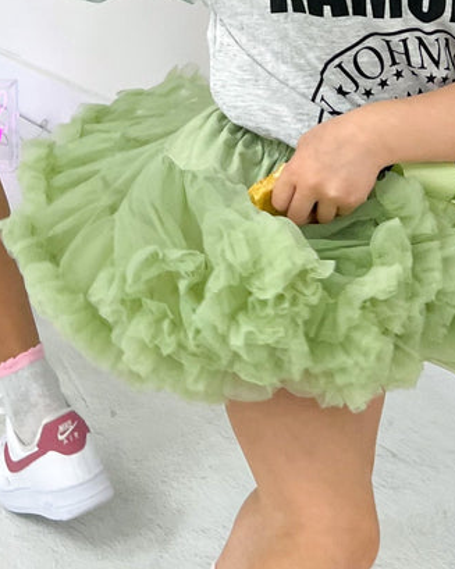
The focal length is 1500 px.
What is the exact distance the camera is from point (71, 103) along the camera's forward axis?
2.51m

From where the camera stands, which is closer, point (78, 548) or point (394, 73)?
point (394, 73)

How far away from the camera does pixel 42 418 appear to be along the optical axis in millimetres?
1580

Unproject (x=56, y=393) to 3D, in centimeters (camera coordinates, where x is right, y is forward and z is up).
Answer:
(-18, 160, -11)

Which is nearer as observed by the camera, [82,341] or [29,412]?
[82,341]

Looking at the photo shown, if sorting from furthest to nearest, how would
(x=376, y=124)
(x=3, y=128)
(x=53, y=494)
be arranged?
1. (x=3, y=128)
2. (x=53, y=494)
3. (x=376, y=124)

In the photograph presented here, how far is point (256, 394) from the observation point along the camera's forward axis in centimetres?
102

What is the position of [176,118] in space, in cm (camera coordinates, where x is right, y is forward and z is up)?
(-4, 124, 14)

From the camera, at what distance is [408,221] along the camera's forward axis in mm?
1033

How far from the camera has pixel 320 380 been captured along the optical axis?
100 centimetres

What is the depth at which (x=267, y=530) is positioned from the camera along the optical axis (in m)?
1.10

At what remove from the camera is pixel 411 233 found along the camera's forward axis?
1.02m

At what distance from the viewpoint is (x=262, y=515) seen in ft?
3.86

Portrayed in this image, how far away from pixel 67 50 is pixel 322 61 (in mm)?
1458

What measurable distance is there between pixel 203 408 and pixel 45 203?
694 millimetres

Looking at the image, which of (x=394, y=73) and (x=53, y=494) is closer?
(x=394, y=73)

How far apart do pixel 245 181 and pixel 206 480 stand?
61 cm

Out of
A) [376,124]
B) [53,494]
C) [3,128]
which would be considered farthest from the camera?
[3,128]

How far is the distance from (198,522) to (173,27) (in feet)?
2.92

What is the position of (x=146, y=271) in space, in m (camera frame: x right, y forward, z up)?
(-0.05, 1.01, 0.01)

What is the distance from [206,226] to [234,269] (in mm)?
50

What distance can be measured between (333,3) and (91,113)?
274 mm

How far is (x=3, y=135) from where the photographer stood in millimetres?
2549
